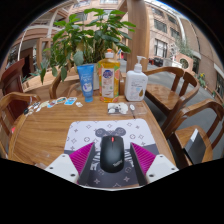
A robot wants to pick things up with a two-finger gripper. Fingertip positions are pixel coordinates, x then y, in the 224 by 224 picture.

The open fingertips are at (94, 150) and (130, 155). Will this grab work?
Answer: Yes

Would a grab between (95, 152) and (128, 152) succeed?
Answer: Yes

